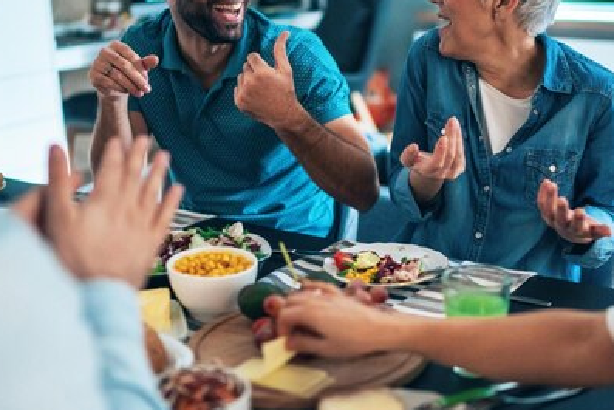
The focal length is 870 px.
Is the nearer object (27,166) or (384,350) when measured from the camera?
(384,350)

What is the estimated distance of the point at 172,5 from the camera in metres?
2.25

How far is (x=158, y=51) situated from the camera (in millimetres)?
2284

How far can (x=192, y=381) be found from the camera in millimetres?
1051

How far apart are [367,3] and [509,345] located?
159 inches

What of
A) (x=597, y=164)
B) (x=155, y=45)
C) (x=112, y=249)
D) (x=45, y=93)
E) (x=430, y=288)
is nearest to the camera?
(x=112, y=249)

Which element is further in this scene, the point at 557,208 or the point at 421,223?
the point at 421,223

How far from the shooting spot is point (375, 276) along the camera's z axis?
4.92 feet

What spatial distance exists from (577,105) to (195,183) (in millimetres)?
948

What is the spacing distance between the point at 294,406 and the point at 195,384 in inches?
5.0

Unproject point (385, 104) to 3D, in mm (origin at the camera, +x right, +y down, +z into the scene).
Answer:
(527, -671, 5799)

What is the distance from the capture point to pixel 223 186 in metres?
2.18

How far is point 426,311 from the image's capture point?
4.49ft

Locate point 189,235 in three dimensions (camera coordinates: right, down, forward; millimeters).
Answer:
(-224, 59, 1683)

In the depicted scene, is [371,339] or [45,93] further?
[45,93]

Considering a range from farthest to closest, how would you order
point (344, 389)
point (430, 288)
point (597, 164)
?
1. point (597, 164)
2. point (430, 288)
3. point (344, 389)

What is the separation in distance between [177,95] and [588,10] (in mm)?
3939

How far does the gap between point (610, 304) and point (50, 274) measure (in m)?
0.98

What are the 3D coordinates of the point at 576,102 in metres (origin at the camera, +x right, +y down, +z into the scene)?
(0.58, -0.22, 1.85)

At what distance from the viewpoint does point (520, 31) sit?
1.93 metres

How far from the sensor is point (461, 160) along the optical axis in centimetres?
168

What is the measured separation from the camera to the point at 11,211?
858 mm

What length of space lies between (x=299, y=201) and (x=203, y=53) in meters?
0.44
